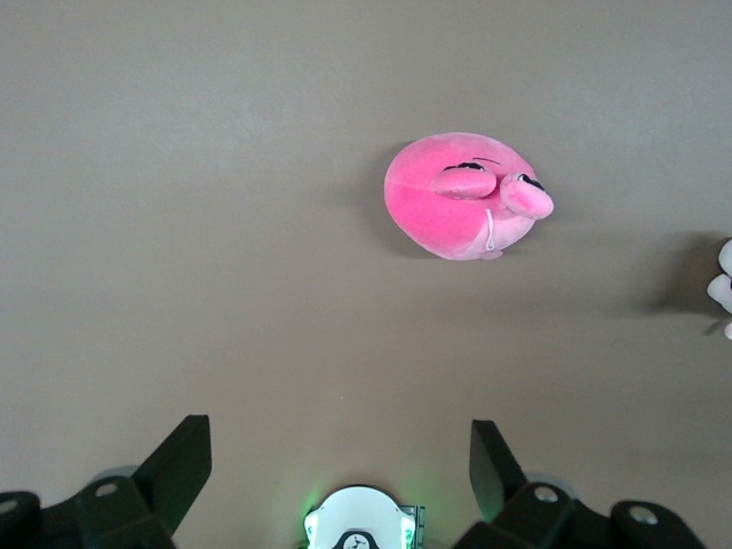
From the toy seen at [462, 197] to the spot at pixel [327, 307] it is 288 mm.
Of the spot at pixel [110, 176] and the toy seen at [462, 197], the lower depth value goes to the toy seen at [462, 197].
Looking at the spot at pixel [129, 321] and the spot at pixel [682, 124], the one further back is the spot at pixel [129, 321].
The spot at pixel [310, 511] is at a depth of 738 mm.
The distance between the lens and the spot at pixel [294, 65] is 584 mm.
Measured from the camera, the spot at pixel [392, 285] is 646 mm away.
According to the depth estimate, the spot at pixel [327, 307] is 658 mm from the camera.
